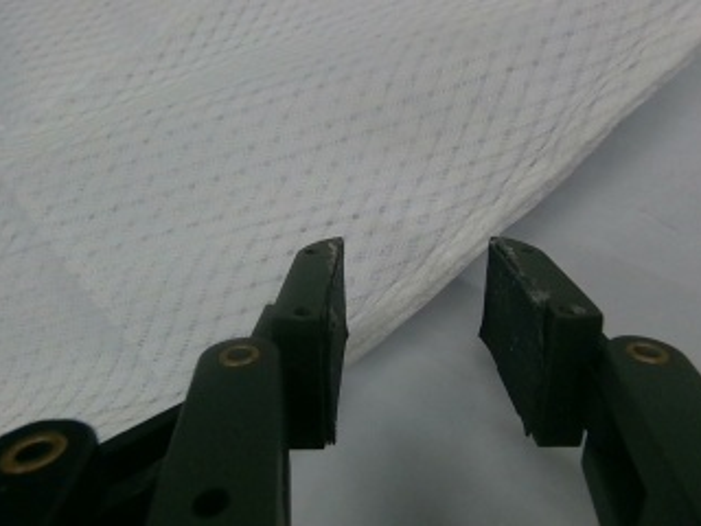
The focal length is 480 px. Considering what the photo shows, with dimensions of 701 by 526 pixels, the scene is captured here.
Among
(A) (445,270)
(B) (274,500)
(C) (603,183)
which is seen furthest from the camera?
(C) (603,183)

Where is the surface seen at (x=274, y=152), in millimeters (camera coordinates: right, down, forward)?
(-22, -33, 145)

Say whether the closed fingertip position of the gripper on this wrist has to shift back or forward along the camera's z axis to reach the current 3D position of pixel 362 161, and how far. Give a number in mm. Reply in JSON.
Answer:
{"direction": "forward", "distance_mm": 21}

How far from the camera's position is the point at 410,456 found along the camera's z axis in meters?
0.112

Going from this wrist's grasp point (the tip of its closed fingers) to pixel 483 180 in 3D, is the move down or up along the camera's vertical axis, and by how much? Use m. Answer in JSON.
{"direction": "up", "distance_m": 0.027}

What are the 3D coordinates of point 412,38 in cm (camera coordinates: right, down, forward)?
(1.9, -6.8, 14.3)

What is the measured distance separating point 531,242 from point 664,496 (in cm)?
7.3

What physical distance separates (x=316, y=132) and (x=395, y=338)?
2.59 inches

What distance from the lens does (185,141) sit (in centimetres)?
16.1

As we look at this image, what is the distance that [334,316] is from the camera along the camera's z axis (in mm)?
81

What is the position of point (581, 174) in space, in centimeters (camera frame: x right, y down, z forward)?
(6.1, -2.3, 12.0)

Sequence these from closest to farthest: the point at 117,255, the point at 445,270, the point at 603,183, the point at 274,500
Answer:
the point at 274,500, the point at 445,270, the point at 603,183, the point at 117,255

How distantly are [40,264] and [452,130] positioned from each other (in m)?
0.130

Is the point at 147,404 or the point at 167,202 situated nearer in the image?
the point at 147,404

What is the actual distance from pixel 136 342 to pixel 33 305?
0.143 ft

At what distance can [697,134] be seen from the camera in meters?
0.122

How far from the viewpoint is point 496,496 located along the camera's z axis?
0.338 feet

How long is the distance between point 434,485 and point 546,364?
0.054 meters

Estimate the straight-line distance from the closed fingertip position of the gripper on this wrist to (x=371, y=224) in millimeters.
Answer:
23

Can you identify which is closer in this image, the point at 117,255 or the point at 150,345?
the point at 150,345

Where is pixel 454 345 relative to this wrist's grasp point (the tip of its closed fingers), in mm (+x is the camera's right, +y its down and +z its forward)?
(8, 14, 7)

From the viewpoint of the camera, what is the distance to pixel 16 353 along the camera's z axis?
0.138m

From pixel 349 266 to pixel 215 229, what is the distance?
45 millimetres

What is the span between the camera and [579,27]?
0.402 ft

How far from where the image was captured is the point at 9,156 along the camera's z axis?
0.599ft

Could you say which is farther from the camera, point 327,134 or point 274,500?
point 327,134

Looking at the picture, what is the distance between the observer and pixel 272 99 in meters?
0.156
